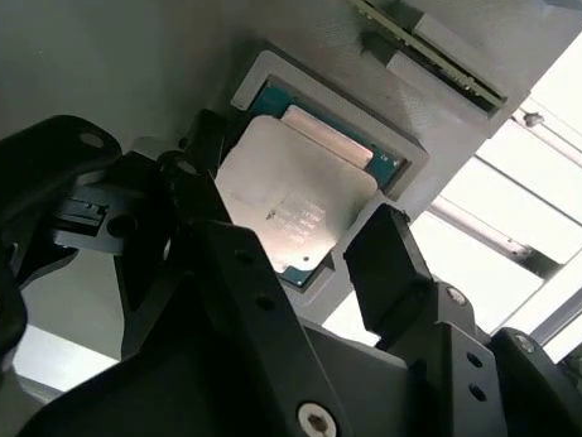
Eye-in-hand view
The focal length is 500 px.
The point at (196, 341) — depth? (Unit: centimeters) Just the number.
7.6
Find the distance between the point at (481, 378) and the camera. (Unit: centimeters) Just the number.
9.0
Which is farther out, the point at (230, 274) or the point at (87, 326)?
point at (87, 326)
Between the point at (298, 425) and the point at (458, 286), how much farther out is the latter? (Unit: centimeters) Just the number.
13.3
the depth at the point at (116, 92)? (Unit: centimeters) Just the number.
14.3
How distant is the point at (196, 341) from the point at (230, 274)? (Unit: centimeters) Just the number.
1.2
